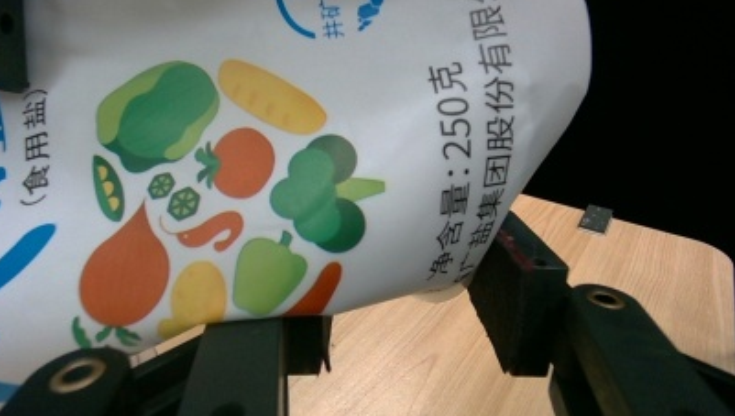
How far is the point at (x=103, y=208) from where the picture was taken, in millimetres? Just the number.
60
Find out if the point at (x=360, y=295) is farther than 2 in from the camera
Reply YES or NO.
YES
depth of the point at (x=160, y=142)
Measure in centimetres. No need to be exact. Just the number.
6
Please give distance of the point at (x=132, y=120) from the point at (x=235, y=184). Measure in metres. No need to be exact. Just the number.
0.02
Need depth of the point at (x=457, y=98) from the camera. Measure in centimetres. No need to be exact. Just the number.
6
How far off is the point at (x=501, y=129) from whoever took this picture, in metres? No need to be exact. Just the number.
0.06
